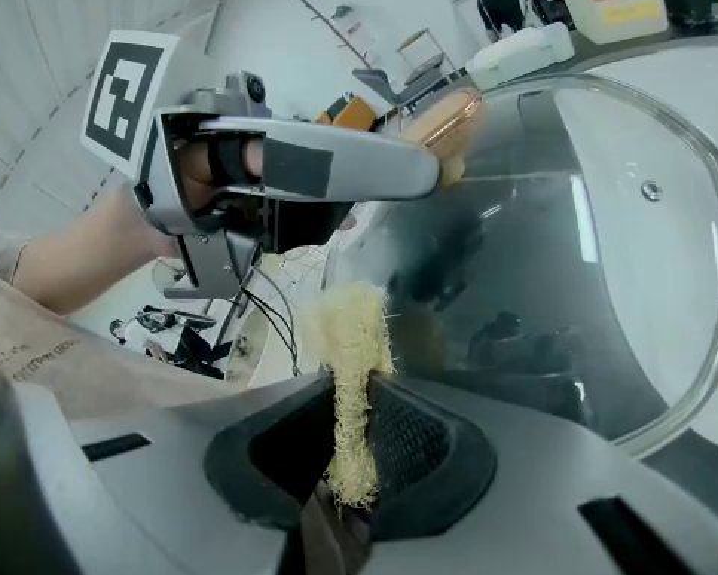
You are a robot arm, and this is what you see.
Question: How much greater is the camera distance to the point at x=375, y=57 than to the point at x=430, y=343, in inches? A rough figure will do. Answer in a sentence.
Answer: That's about 62 inches.

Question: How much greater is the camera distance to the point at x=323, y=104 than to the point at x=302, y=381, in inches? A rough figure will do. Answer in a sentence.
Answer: That's about 99 inches.

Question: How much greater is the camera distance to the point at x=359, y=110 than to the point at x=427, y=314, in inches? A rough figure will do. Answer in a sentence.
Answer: That's about 90 inches.

